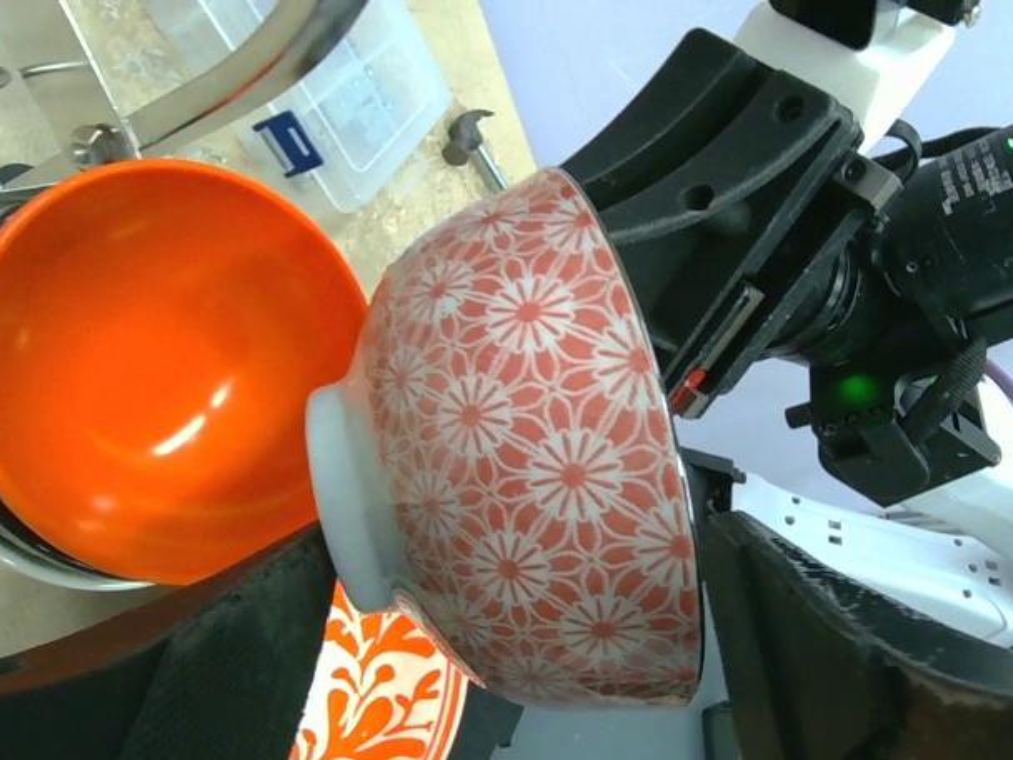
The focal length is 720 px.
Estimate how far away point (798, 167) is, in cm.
18.7
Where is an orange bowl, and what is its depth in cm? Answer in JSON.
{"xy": [160, 309], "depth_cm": 21.5}
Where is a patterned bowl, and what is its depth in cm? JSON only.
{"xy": [499, 467], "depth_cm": 10.5}
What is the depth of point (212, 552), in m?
0.196
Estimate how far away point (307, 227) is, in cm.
21.8
